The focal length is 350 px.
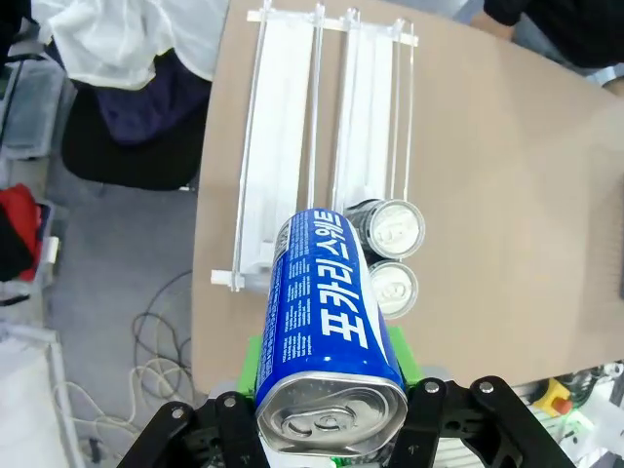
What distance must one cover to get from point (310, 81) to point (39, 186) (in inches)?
57.78

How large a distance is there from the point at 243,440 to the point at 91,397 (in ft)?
5.634

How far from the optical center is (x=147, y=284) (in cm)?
132.0

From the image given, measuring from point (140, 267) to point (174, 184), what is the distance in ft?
1.822

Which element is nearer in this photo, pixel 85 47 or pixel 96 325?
pixel 85 47

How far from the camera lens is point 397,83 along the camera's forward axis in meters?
0.451

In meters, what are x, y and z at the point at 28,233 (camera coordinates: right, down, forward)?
(-1.099, -0.071, 1.014)

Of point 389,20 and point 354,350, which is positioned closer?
point 354,350

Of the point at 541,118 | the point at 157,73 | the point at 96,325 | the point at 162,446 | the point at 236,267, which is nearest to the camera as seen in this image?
the point at 162,446

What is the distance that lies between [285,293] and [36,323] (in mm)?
1730

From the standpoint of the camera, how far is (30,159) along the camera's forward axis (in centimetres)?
118.9

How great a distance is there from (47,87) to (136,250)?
0.815m

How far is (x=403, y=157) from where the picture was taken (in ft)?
1.517

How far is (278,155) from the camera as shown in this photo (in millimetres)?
433

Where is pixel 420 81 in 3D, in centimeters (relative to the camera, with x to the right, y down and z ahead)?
(14.7, -24.7, 45.6)

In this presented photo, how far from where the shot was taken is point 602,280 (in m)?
0.544

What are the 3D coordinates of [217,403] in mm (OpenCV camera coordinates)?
(-32, 47, 100)

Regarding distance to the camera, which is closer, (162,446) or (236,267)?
(162,446)

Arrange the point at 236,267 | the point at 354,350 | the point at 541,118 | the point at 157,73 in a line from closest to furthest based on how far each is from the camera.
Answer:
the point at 354,350, the point at 236,267, the point at 541,118, the point at 157,73

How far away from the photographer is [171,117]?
853 mm

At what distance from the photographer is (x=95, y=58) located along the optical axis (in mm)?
698

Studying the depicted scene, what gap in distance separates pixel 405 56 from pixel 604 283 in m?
0.579

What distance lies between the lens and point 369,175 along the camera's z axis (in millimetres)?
452
